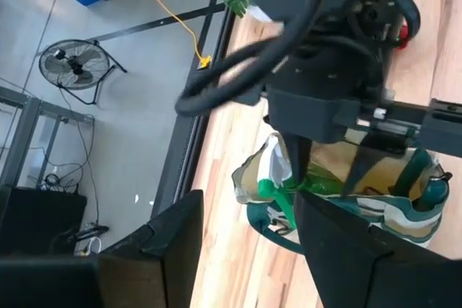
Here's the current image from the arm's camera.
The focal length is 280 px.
the bag located at (x=394, y=213) lateral position vs fingertips (inches): right: 5
the bag located at (x=394, y=213) along-axis distance ahead of gripper (inches): 4
Fingers up or down in cam image for the bag located at (x=394, y=213): down
